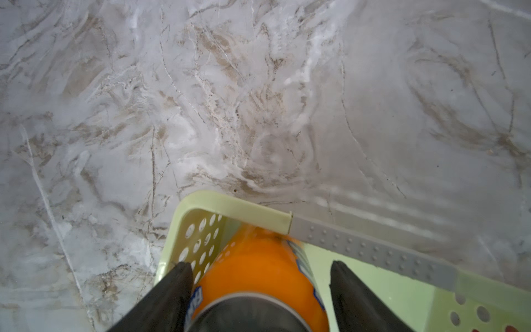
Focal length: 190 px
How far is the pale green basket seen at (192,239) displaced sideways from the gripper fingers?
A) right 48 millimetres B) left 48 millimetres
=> B
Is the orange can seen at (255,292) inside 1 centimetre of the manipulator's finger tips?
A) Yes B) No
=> B
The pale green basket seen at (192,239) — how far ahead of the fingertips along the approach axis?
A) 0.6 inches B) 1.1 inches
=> B
